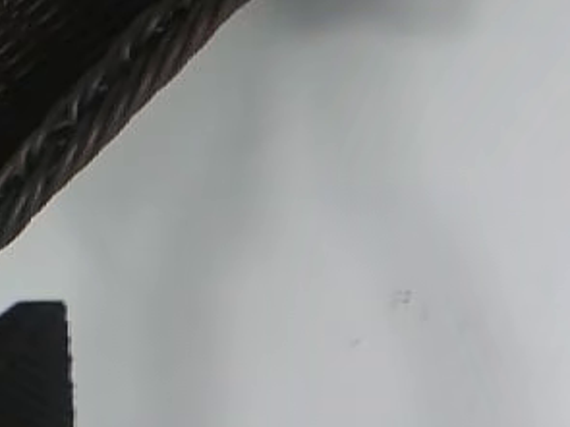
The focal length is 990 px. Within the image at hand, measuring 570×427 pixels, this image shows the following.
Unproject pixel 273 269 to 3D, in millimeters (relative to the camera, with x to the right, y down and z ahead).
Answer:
(-4, 19, 341)

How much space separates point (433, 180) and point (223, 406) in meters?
0.107

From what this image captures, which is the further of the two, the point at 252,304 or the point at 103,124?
the point at 252,304

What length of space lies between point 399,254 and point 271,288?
0.151ft

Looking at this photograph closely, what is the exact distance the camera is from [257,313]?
0.344m

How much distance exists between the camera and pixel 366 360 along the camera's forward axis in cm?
33.5

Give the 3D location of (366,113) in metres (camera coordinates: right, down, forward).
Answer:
(0.027, -0.033, 0.327)

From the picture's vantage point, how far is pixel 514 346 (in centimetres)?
32.0

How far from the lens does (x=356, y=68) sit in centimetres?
32.7

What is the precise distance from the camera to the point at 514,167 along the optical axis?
315 millimetres

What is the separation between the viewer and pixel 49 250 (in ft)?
1.197

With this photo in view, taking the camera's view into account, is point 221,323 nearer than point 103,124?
No

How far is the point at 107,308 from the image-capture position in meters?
0.360

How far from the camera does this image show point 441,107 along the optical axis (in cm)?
32.0

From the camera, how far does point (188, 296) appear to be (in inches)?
13.81

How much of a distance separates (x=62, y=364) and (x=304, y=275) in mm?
219

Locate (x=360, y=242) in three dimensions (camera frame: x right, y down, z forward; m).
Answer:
(0.025, 0.010, 0.332)

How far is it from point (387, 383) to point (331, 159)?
76 mm

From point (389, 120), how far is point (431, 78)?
0.020 m

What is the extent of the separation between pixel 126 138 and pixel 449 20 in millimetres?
121
